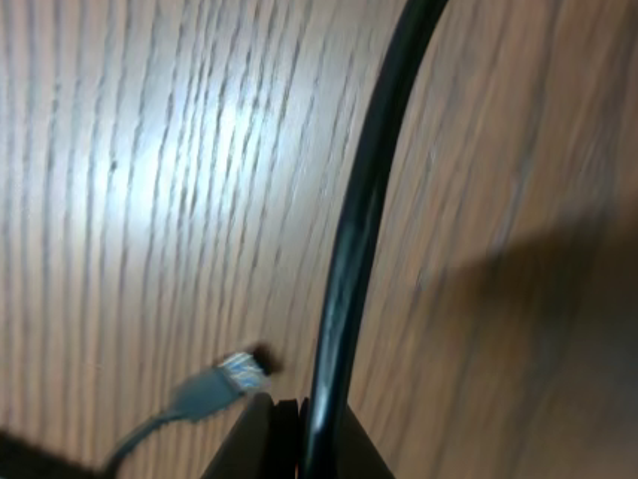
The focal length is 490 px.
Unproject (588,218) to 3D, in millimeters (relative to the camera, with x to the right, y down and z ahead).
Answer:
(70, -5, 129)

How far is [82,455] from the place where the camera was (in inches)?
7.86

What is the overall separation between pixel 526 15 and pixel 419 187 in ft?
0.159

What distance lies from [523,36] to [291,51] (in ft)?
0.194

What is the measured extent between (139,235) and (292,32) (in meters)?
0.082

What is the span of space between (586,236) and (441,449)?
0.264 feet

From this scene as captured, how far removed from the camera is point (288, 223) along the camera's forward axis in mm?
148

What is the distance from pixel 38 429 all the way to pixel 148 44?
0.168 m

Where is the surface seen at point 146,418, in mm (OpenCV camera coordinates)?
(-67, 70, 184)

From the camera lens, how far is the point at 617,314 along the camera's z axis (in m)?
0.133

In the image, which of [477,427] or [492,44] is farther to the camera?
[477,427]

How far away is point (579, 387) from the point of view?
141 mm

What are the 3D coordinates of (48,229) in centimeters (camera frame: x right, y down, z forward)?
(-9.8, -0.4, 17.1)

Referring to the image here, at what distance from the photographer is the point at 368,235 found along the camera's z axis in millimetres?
61

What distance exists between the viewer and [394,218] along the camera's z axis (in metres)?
0.140

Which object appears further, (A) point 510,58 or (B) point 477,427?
(B) point 477,427

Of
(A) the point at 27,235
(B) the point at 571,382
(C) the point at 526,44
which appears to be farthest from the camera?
(A) the point at 27,235

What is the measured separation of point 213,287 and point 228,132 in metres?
0.051

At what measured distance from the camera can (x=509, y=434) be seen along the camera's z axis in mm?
151

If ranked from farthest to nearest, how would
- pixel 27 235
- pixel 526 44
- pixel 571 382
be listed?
pixel 27 235 → pixel 571 382 → pixel 526 44

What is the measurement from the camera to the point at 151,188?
0.156 metres

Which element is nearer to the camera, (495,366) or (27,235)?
(495,366)

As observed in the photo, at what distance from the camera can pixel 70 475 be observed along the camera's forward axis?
199 millimetres
